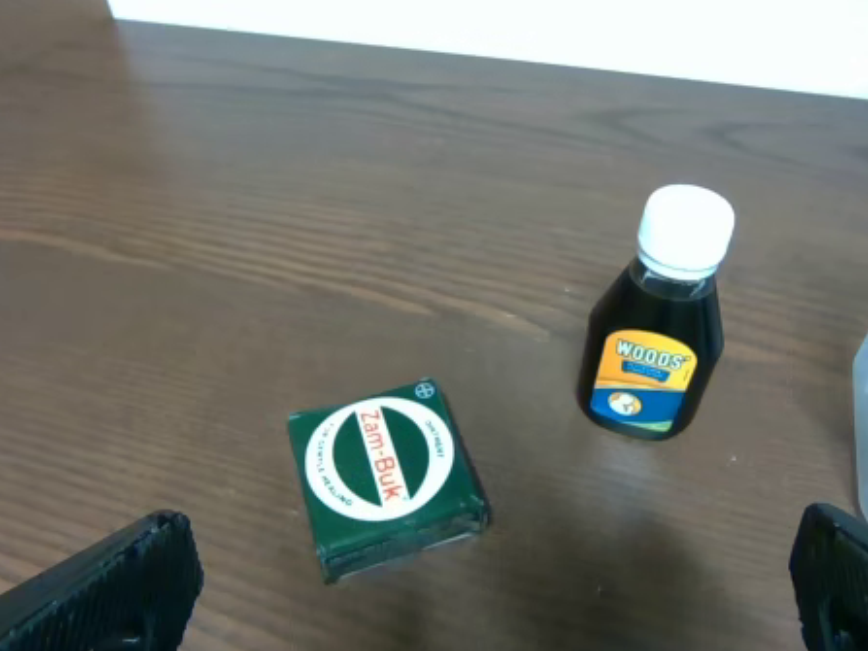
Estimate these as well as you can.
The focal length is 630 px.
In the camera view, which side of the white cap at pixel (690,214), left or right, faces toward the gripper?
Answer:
left
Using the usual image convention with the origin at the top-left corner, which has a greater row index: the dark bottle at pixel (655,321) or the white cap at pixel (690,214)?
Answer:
the dark bottle
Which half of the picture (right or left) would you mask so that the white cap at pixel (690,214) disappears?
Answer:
right
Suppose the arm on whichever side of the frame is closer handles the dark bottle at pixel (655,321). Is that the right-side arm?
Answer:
yes
